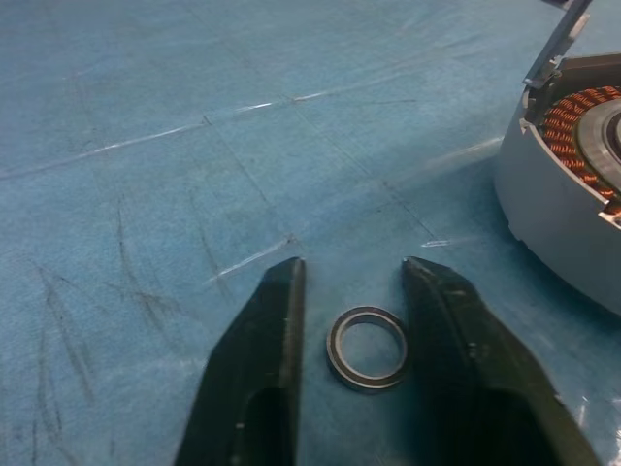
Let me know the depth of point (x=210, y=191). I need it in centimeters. About 12.3 centimeters.
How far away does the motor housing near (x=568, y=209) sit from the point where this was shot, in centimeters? Approximately 9.0 centimeters.
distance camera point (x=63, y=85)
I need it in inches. 6.4 inches, roughly.
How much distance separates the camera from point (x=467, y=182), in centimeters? Roughly 13.3 centimeters from the viewpoint.
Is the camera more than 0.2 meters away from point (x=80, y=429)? Nope
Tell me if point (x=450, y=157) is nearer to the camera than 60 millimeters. Nope
